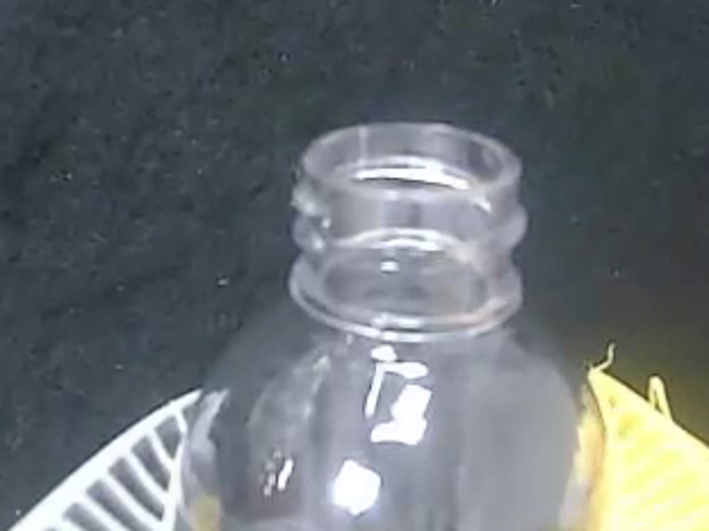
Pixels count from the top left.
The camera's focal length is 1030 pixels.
Prompt: Estimate depth: point (x=691, y=313).
Response: 20.5 cm

Prompt: How far into the scene is point (x=17, y=466), counting from the camera?
Response: 17.6 cm

Prompt: Distance between point (x=691, y=313) and point (x=274, y=23) please
Response: 10.2 cm

Prompt: the depth at point (x=110, y=69)?
Response: 20.0 cm

Prompt: How far from the camera would you say point (x=176, y=112) is?
Response: 19.9 cm

Prompt: Quick check: how far is point (x=206, y=46) from point (x=110, y=69)?
Response: 1.9 cm

Prompt: what is distance of point (x=274, y=23) to the camera
Response: 20.8 cm

